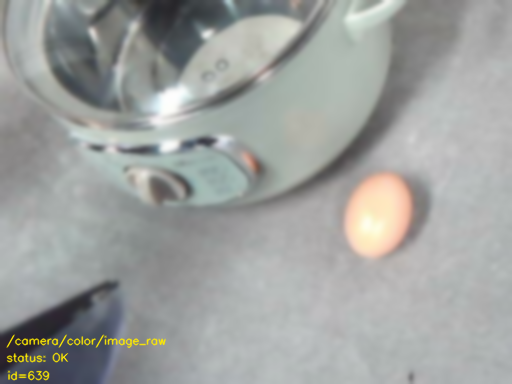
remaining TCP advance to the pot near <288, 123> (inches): 9
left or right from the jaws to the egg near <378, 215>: right
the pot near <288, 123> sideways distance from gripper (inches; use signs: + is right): -1
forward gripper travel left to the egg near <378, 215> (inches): 9
